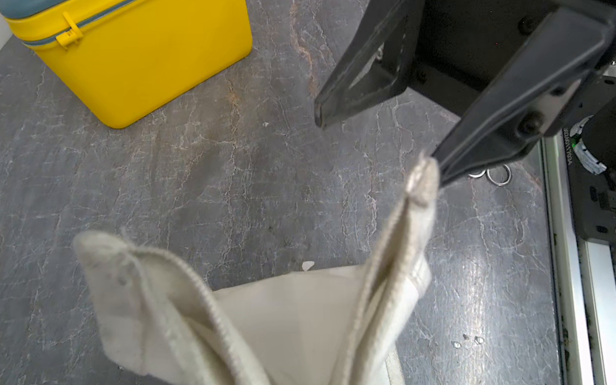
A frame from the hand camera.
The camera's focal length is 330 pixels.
- Could you estimate how far the spot at pixel (58, 223) is from the camera?
A: 0.319 meters
B: 0.195 meters
- A
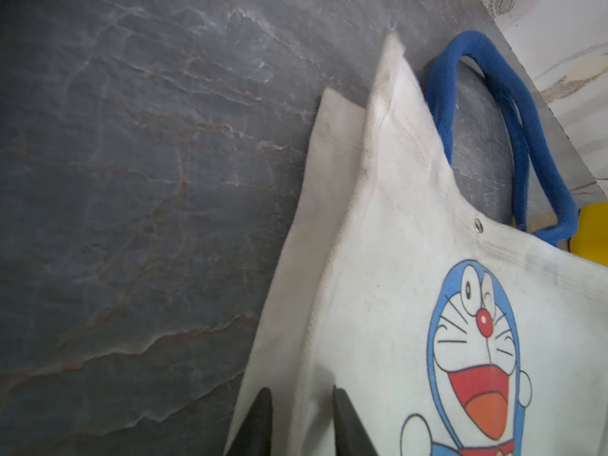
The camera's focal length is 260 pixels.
- Could you estimate how far the spot at pixel (281, 53) is from the camera?
A: 0.120 meters
B: 0.064 meters
- A
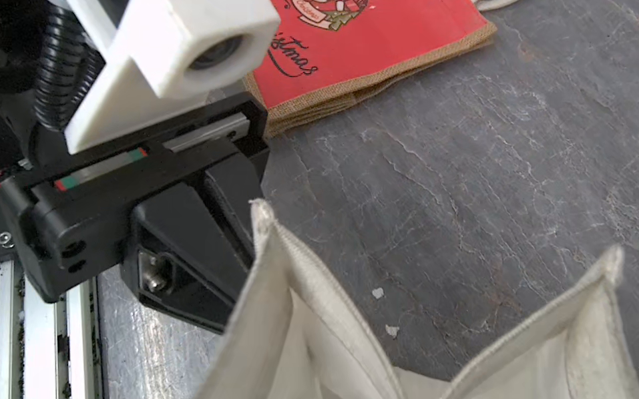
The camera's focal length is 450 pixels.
- Could you estimate how far the spot at pixel (31, 356) is from the camera?
A: 0.259 meters
B: 0.367 meters
- B
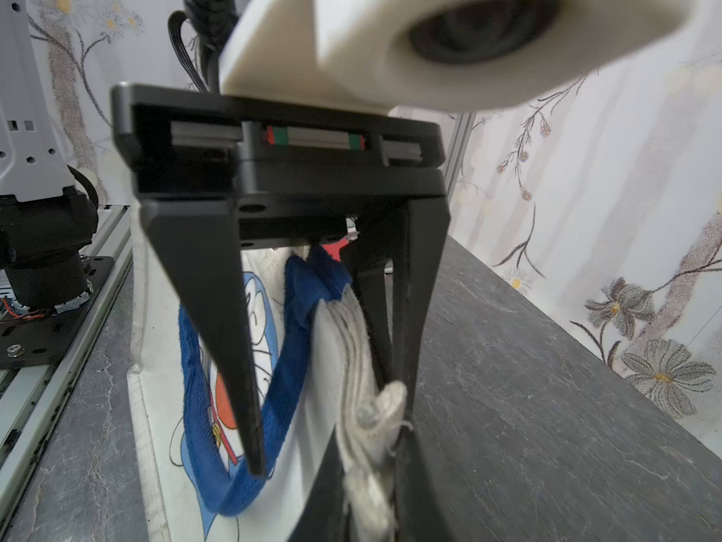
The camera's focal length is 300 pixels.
- Could you estimate how far the spot at pixel (64, 331) is from the camera?
A: 0.618 meters
B: 0.359 meters
C: 1.066 meters
- B
